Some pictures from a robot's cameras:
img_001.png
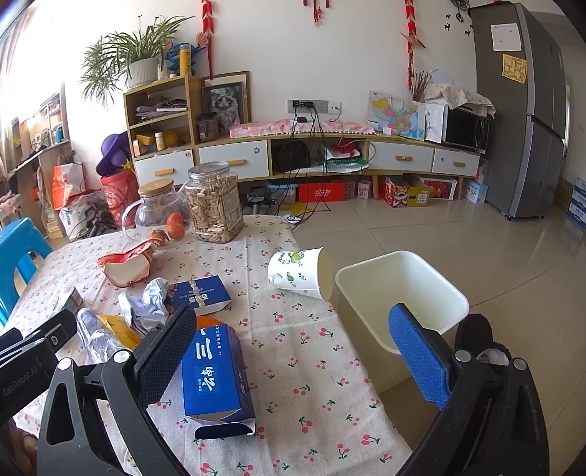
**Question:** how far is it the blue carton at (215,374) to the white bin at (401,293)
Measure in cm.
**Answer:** 49.0 centimeters.

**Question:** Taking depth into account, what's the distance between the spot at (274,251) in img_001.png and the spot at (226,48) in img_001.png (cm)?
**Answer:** 137.1 centimeters.

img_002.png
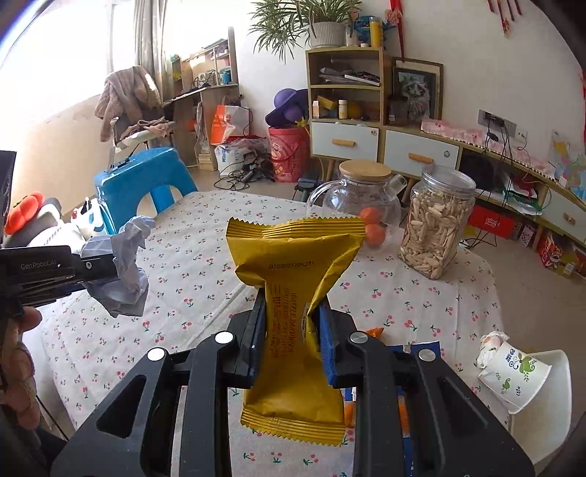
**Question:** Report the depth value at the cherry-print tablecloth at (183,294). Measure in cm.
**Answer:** 30.3 centimeters.

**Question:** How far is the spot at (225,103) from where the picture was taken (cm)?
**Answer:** 155.3 centimeters.

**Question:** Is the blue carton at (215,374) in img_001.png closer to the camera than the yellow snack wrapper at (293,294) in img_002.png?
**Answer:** No.

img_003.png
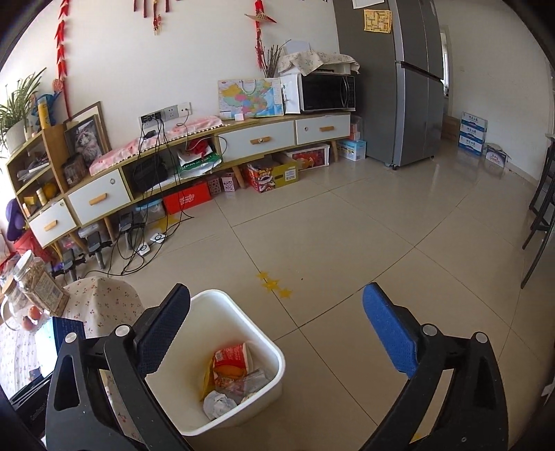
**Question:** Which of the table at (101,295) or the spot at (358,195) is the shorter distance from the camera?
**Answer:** The table at (101,295).

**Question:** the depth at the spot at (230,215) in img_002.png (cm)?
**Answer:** 47.5 centimeters.

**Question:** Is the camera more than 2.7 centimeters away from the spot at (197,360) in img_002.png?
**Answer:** Yes.

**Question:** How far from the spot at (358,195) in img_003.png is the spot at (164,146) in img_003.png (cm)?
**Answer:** 106.4 centimeters.

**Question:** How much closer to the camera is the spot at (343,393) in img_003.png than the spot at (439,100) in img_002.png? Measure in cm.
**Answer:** 46.7 centimeters.

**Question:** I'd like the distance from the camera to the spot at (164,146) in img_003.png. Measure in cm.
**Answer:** 91.2 centimeters.

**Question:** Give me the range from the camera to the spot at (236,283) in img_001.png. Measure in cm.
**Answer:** 36.5 centimeters.

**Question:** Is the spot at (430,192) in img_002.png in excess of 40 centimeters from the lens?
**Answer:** No.

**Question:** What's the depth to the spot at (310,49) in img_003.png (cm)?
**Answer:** 118.4 centimeters.

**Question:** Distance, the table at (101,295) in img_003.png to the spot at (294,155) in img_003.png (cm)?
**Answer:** 129.3 centimeters.

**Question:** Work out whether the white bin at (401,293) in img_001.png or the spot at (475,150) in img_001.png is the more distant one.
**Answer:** The spot at (475,150) in img_001.png.

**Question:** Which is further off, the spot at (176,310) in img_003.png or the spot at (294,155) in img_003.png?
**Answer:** The spot at (294,155) in img_003.png.

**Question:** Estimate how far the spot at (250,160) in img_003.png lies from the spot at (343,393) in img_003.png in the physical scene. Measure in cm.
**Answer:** 117.2 centimeters.

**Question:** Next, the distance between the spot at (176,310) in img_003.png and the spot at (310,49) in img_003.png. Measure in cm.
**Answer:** 177.6 centimeters.

